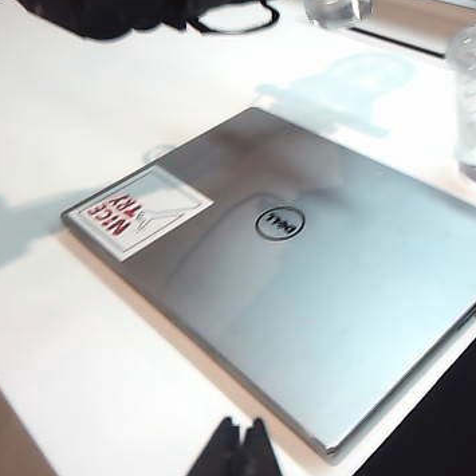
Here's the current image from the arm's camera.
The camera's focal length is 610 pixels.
How far does the silver-grey laptop located at (309, 276) lie from the point of view of this shot?
=> 0.446 m.
Which side of the fingers is the silver-grey laptop located at (309, 276) on, and how far over?
=> Right: 0.008 m.
